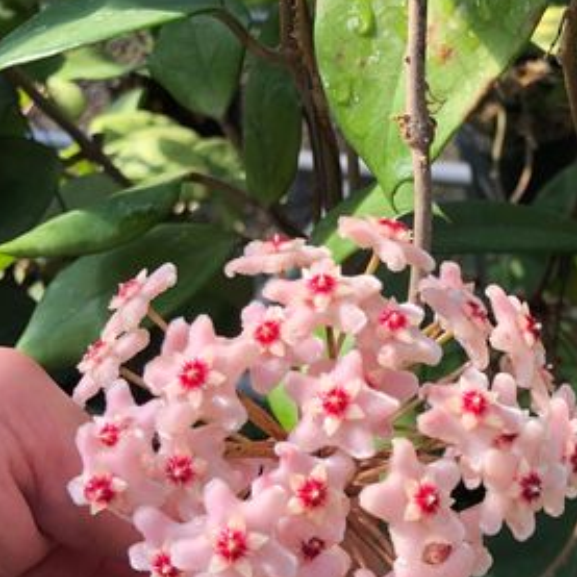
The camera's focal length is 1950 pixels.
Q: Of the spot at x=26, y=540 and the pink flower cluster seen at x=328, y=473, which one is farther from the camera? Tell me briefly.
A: The spot at x=26, y=540 is the farther one.
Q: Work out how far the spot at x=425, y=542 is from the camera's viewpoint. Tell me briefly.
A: Somewhere near 314 mm.
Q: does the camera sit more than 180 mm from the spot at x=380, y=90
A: Yes
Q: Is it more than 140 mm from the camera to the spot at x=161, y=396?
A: Yes
